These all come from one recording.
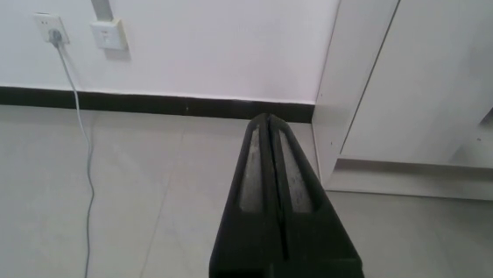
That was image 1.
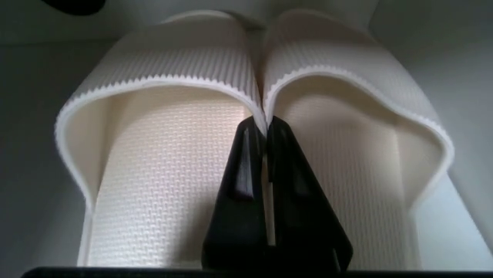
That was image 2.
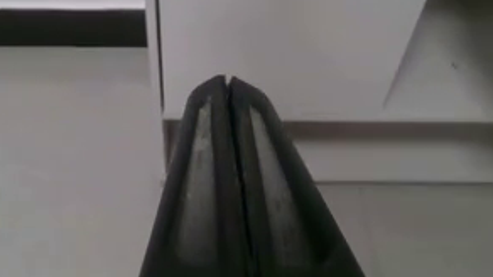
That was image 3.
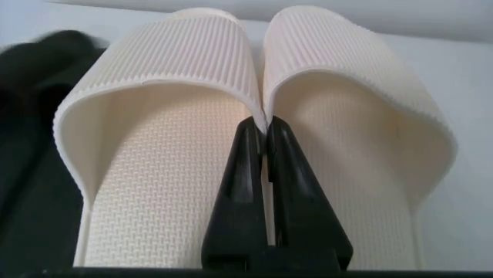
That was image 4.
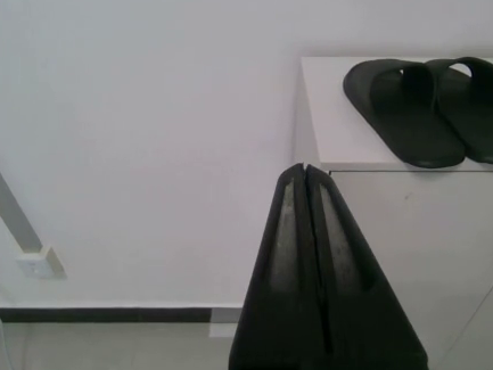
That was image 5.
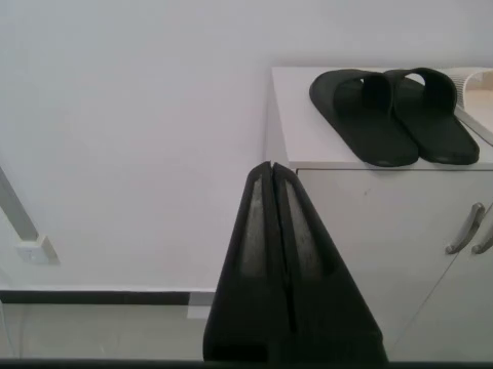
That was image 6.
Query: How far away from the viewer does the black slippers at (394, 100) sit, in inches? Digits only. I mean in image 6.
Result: 17.0
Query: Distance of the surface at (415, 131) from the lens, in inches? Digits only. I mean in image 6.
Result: 15.6
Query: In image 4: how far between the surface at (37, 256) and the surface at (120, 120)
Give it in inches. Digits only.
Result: 5.4
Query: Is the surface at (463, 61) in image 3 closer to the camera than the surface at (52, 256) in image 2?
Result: No
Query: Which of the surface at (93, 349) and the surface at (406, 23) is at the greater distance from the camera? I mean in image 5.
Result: surface at (93, 349)
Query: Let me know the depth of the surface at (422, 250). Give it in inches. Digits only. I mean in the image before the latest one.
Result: 17.2
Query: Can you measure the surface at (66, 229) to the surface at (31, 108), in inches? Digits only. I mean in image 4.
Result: 6.0
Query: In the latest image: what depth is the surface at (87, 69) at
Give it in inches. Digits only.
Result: 23.1
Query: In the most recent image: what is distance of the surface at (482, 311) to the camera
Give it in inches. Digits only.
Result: 22.9
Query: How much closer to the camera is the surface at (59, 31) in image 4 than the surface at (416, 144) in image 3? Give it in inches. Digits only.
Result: 18.2
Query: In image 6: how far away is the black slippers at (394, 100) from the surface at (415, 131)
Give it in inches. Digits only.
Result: 2.3
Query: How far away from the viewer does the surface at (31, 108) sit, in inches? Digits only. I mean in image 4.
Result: 11.2
